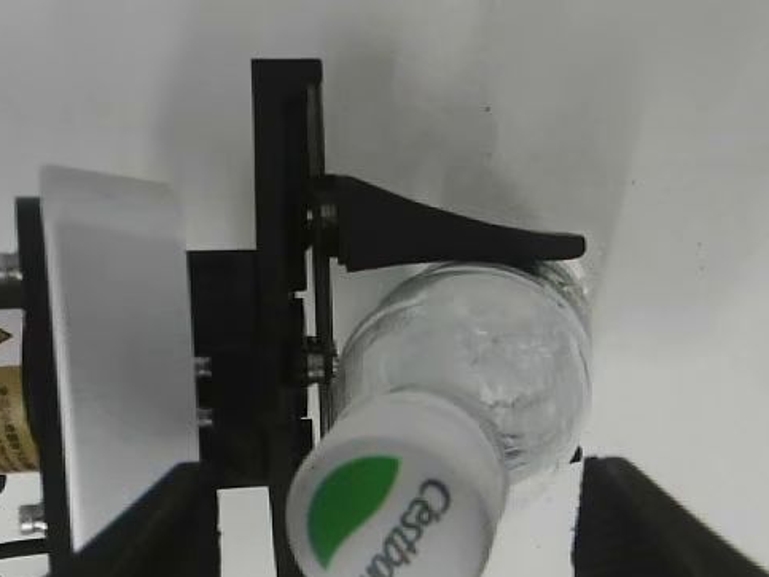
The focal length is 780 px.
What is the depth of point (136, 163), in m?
0.32
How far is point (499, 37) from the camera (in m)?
0.29
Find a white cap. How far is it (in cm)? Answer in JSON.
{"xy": [397, 498], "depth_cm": 11.8}
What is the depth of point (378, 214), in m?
0.21
